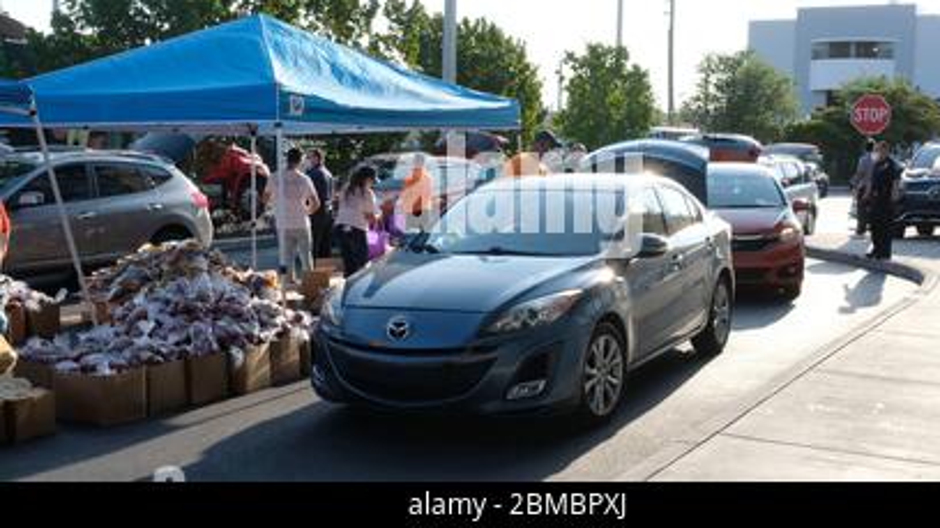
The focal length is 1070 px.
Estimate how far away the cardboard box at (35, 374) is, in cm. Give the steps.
Endpoints: (14, 369), (52, 378)
True size ≈ 25.7 cm
Apparent size = √((52 - 14)² + (378 - 369)²) = 39 px
Depth = focal length · true size / apparent size = 1070 · 25.7 / 39 = 705.1 cm
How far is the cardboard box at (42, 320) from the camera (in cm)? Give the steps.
Endpoints: (27, 321), (61, 321)
True size ≈ 28.6 cm
Apparent size = 61 - 27 = 34 px
Depth = focal length · true size / apparent size = 1070 · 28.6 / 34 = 900.1 cm
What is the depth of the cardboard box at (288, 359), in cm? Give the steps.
Endpoints: (285, 333), (287, 383)
True size ≈ 36.9 cm
Apparent size = √((287 - 285)² + (383 - 333)²) = 50 px
Depth = focal length · true size / apparent size = 1070 · 36.9 / 50 = 789.7 cm
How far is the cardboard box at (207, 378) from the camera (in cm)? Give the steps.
Endpoints: (207, 353), (207, 404)
True size ≈ 34.2 cm
Apparent size = 404 - 353 = 51 px
Depth = focal length · true size / apparent size = 1070 · 34.2 / 51 = 717.5 cm
